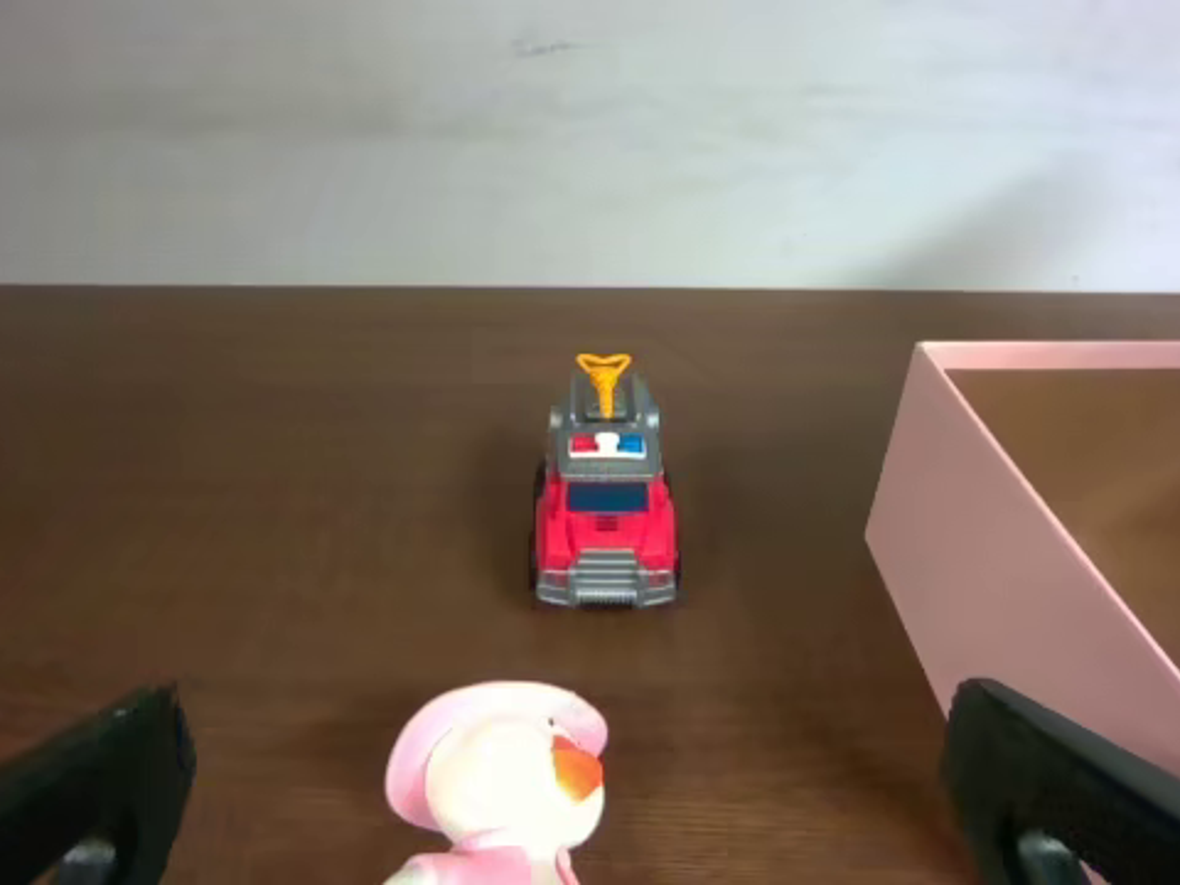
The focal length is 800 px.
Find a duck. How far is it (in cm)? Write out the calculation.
Position in the image: (492, 763)
Endpoints: (384, 782), (603, 782)
Size in the image = 603 − 384 = 219 px
True size ≈ 6.9 cm
Depth = focal length × true size / size in the image = 800 × 6.9 / 219 = 25.2 cm
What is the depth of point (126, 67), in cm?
55.4
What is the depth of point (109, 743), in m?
0.079
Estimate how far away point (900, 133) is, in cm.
55.9
